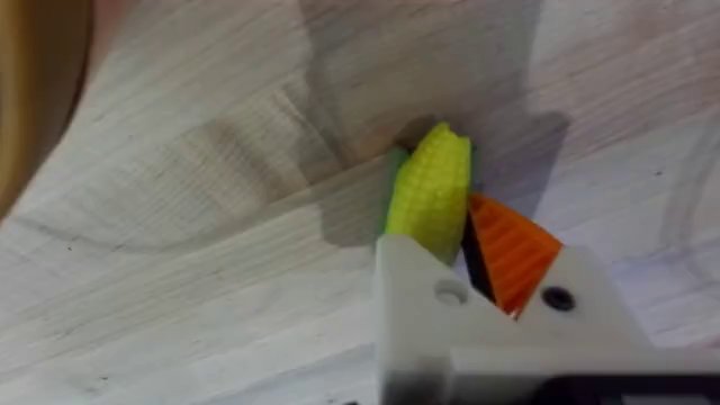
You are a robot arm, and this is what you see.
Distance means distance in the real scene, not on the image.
The distance from the spot at pixel column 623, row 38 to the spot at pixel column 537, row 215 is 8.2 cm.
The spot at pixel column 680, row 307 lies at a distance from the spot at pixel column 546, row 86 of about 18.9 cm.
The direct distance between the spot at pixel column 694, row 53 and the spot at pixel column 23, row 231 works out to 28.3 cm.
Of the spot at pixel column 680, row 307 and the spot at pixel column 169, row 156, the one sitting further away is the spot at pixel column 680, row 307.
